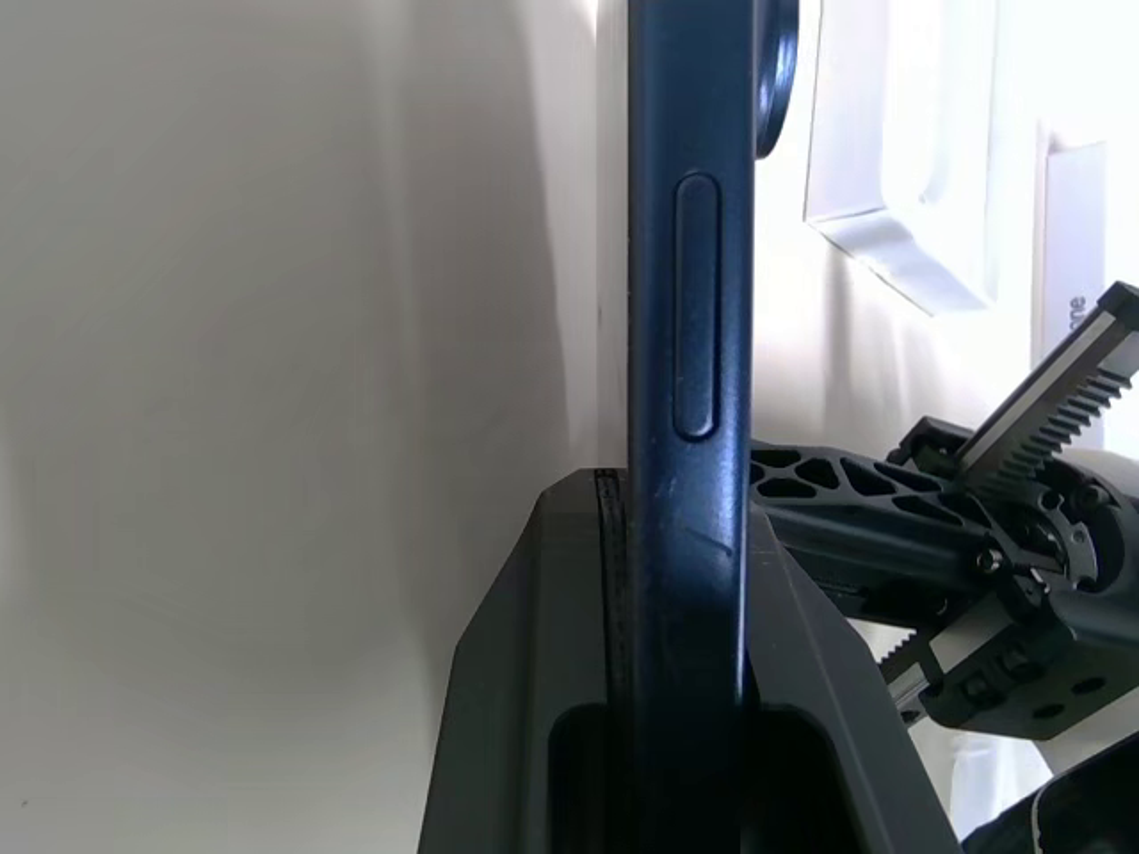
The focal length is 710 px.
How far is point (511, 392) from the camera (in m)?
0.12
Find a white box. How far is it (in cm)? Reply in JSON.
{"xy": [1079, 248], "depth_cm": 35.2}
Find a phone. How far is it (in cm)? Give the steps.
Pixel: (693, 354)
Opposite edges: (628, 424), (748, 426)
Apparent span = sqrt((748 - 628)**2 + (426 - 424)**2) = 120 px
Actual span ~ 1.0 cm
Distance = focal length * actual span / apparent span = 710 * 1.0 / 120 = 5.9 cm
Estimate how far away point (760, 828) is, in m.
0.06
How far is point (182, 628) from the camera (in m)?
0.09
